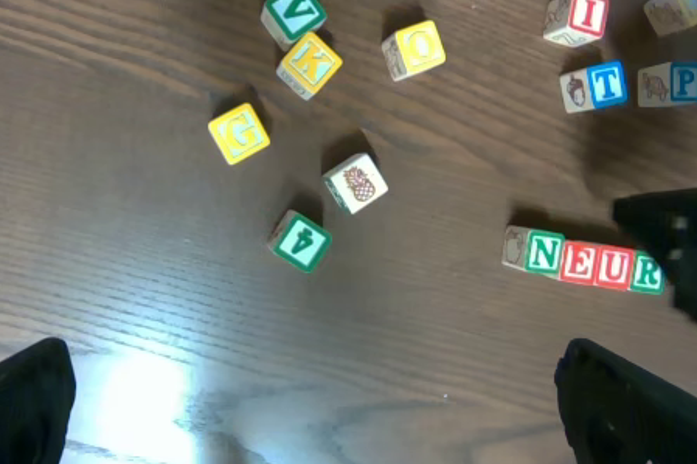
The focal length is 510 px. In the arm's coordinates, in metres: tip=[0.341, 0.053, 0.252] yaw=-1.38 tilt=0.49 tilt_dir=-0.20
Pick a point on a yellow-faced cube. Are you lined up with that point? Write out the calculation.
Yellow-faced cube: pixel (239, 135)
Going straight down, the gripper lands at: (233, 237)
Error right in the picture ≈ 0.001 m
Error up in the picture ≈ 0.067 m
Picture right, in the arm's axes = (cos(yaw), sin(yaw)) = (cos(-1.38), sin(-1.38)) = (0.190, -0.982)
Picture up, in the arm's axes = (-sin(yaw), cos(yaw)) = (0.982, 0.190)
Move = error right × picture right + error up × picture up = 0.001 × (0.190, -0.982) + 0.067 × (0.982, 0.190) = (0.066, 0.012) m
Target = tip + move = (0.341, 0.053) + (0.066, 0.012) = (0.407, 0.065) m
Distance to move = √(0.066² + 0.012²) = 0.067 m
Lined up (within 0.02 m)? 0.067 ≥ 0.02, so no
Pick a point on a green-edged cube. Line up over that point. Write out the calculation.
Green-edged cube: pixel (298, 241)
Going straight down, the gripper lands at: (233, 237)
Error right in the picture ≈ 0.040 m
Error up in the picture ≈ 0.000 m
Picture right, in the arm's axes = (cos(yaw), sin(yaw)) = (cos(-1.38), sin(-1.38)) = (0.190, -0.982)
Picture up, in the arm's axes = (-sin(yaw), cos(yaw)) = (0.982, 0.190)
Move = error right × picture right + error up × picture up = 0.040 × (0.190, -0.982) + 0.000 × (0.982, 0.190) = (0.008, -0.039) m
Target = tip + move = (0.341, 0.053) + (0.008, -0.039) = (0.349, 0.014) m
Distance to move = √(0.008² + (-0.039)²) = 0.040 m
Lined up before moving (within 0.02 m)? 0.040 ≥ 0.02, so no
